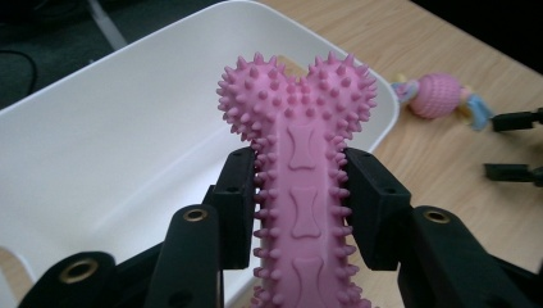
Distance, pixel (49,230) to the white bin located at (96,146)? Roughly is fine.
~3 inches
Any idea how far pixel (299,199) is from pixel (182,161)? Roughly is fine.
~10 inches
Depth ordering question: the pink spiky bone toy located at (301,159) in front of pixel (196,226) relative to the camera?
no
